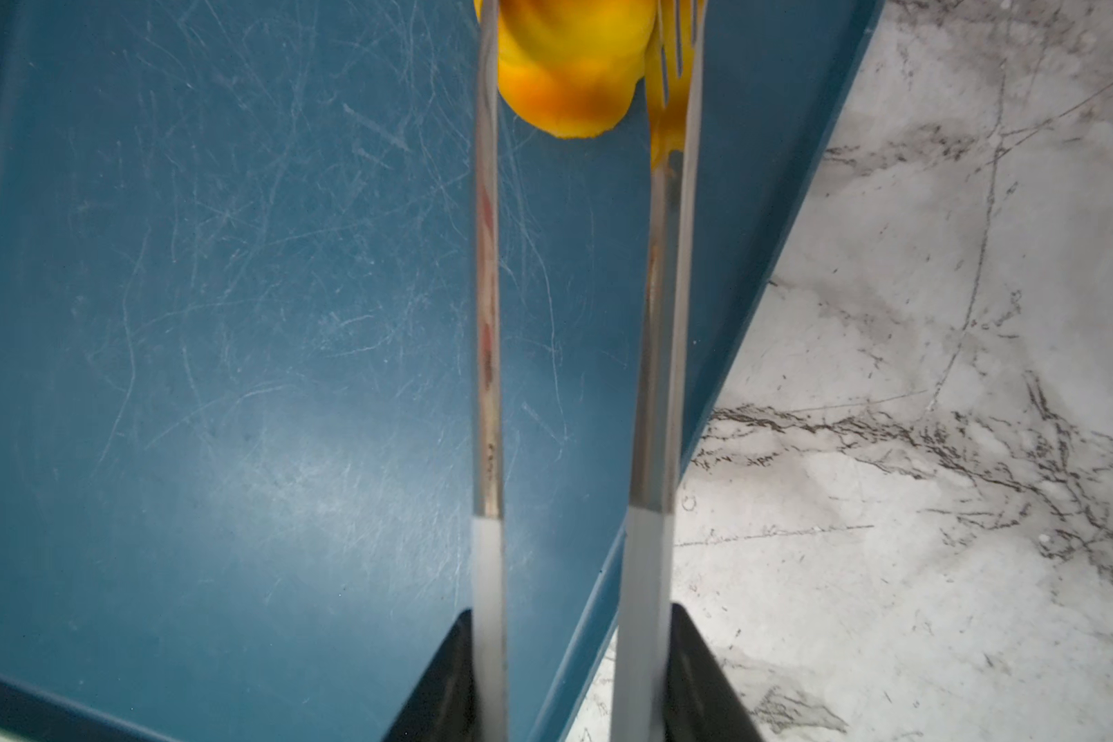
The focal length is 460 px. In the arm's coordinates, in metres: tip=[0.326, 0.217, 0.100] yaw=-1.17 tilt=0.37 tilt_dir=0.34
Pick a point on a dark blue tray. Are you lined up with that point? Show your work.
Dark blue tray: pixel (195, 258)
Going straight down, the gripper lands at: (565, 493)
Offset right in the picture ~ -0.133 m
Offset up in the picture ~ 0.080 m
Picture right, in the arm's axes = (cos(yaw), sin(yaw)) = (cos(-1.17), sin(-1.17)) = (0.390, -0.921)
Picture up, in the arm's axes = (-sin(yaw), cos(yaw)) = (0.921, 0.390)
Move = offset right * picture right + offset up * picture up = -0.133 * (0.390, -0.921) + 0.080 * (0.921, 0.390) = (0.022, 0.154) m
New position = tip + move = (0.326, 0.217) + (0.022, 0.154) = (0.348, 0.371) m
Length of the move = sqrt(0.022**2 + 0.154**2) = 0.156 m
Lined up (within 0.02 m)? 0.156 >= 0.02, so no
